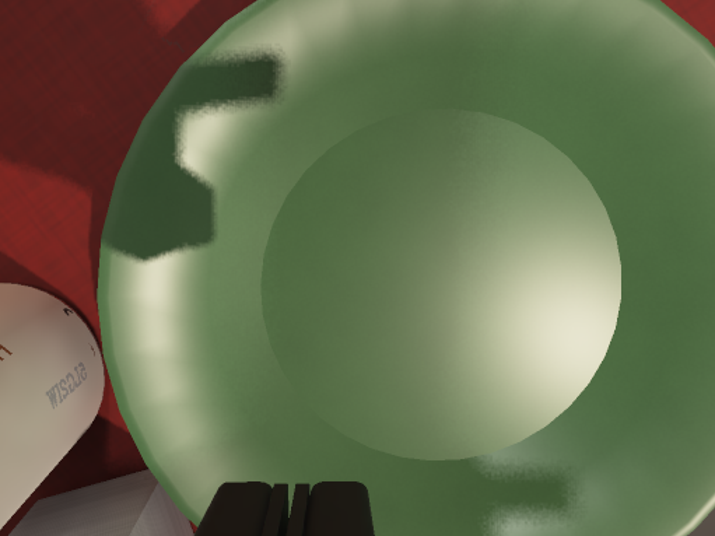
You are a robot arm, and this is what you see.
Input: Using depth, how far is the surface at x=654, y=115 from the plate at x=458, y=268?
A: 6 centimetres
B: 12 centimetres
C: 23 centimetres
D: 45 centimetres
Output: A
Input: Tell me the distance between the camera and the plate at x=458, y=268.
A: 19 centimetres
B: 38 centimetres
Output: A
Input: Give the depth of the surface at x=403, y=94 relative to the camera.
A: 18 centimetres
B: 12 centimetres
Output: A
